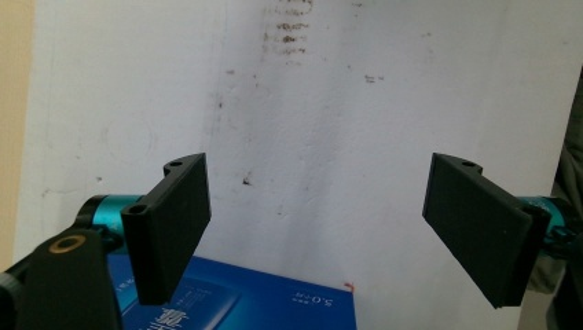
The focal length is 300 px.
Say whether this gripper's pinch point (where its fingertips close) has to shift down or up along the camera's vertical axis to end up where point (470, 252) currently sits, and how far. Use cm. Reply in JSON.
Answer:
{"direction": "down", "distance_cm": 1.8}

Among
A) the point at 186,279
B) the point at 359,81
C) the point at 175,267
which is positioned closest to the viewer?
the point at 175,267

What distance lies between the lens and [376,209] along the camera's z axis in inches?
10.44

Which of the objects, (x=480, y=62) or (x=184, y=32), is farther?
(x=184, y=32)

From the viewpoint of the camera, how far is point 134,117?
29.1cm

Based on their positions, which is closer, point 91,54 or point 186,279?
point 186,279

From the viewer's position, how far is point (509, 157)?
0.249 metres

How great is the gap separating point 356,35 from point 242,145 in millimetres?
140

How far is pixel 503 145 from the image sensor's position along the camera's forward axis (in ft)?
0.815

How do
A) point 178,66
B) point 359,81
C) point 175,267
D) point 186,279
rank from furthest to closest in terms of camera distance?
point 178,66 > point 359,81 > point 186,279 > point 175,267

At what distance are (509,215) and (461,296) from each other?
23.7cm

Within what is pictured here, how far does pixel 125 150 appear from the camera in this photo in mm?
294

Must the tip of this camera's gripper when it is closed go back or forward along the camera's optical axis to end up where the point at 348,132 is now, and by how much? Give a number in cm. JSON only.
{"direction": "forward", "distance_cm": 15.1}

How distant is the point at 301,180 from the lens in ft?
0.893

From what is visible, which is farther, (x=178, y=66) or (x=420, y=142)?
(x=178, y=66)

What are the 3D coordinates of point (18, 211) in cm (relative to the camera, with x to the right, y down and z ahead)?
(-28.8, 4.9, 31.3)

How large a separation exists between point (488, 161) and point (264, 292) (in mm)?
218

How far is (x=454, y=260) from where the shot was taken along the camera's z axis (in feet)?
0.851

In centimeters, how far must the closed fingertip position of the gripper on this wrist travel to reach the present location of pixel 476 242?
5.4

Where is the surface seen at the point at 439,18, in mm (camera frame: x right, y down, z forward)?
(124, -123, 249)

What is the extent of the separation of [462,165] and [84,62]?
34.4 cm

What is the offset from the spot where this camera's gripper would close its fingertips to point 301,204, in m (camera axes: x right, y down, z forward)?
(0.000, 0.028, 0.160)

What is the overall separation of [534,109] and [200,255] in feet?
1.055

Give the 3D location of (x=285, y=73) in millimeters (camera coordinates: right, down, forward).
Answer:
(-6, -82, 269)

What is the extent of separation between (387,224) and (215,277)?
0.514 ft

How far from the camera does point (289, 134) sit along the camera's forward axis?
27.1cm

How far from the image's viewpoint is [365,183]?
0.265 meters
